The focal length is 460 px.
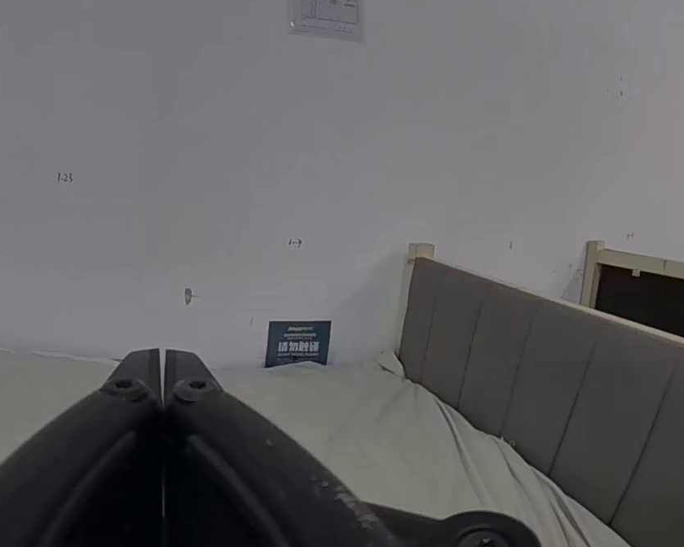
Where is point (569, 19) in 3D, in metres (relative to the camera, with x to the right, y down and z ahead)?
(0.933, -0.838, 1.490)

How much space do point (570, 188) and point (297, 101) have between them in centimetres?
106.0

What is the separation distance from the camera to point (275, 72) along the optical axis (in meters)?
1.125

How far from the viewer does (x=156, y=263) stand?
3.649ft

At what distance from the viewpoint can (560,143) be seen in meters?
1.541

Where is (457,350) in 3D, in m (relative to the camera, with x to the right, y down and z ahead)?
(0.263, 0.175, 1.045)

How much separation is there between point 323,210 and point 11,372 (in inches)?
34.69

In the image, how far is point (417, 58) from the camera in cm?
127.2

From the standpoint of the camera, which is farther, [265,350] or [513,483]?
[265,350]

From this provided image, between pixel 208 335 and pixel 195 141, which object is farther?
pixel 208 335

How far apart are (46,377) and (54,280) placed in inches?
10.72

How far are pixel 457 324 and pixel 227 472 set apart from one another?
1028 millimetres

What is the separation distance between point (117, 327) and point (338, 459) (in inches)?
26.24

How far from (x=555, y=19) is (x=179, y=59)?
4.432 ft

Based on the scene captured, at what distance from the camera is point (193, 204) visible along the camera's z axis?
111.6 cm

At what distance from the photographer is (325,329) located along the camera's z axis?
1325mm

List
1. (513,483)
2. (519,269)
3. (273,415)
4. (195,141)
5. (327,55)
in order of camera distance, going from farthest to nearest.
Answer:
(519,269), (327,55), (195,141), (273,415), (513,483)

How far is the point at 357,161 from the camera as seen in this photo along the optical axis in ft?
4.132

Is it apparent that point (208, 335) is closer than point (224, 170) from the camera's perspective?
No

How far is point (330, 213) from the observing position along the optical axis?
4.132ft

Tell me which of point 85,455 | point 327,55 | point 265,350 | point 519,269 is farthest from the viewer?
point 519,269

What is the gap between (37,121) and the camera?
36.22 inches

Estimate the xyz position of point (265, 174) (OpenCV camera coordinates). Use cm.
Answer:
(-19.4, -25.5, 117.0)
